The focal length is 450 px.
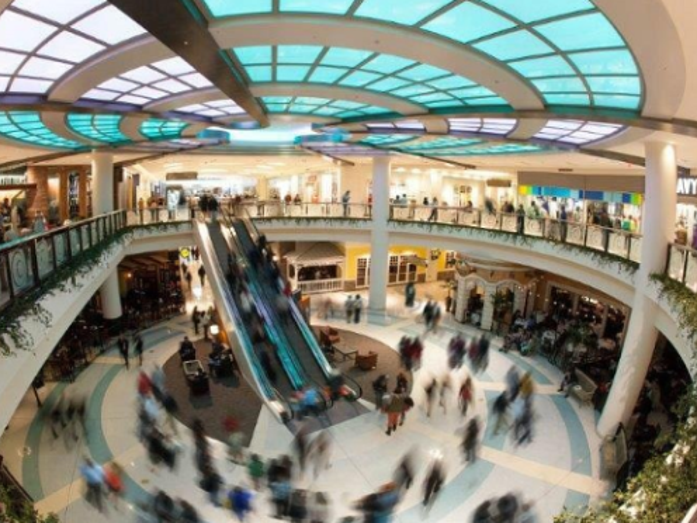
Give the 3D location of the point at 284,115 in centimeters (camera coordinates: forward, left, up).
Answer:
(1496, 214, 484)

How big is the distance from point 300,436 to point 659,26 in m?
9.44

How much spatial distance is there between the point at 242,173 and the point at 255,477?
122ft

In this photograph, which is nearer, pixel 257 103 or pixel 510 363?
pixel 257 103

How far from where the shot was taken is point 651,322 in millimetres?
10906

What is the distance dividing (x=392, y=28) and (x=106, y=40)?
13.7 feet

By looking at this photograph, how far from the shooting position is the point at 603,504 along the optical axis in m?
4.88

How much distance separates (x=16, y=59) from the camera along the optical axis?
258 inches

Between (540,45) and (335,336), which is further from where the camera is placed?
(335,336)

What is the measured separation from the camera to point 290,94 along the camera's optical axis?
11.1 m

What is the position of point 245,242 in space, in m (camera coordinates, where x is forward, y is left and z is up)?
(17.83, 4.13, 0.76)

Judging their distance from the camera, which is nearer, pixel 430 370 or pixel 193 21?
pixel 193 21

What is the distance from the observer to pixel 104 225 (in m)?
13.3

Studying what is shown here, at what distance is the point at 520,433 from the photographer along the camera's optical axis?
469 inches

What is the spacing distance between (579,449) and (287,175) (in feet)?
117

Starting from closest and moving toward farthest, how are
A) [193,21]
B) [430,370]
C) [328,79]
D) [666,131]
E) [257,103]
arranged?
[193,21], [666,131], [328,79], [257,103], [430,370]

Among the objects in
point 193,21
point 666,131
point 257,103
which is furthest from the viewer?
point 257,103

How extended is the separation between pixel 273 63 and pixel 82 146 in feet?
43.5

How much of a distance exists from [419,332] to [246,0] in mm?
16334

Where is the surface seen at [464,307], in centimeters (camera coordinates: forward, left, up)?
(2144, -540, -214)

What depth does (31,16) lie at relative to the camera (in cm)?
520

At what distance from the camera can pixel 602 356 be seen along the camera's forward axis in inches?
645

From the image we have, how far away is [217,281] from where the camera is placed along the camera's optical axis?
48.5 ft
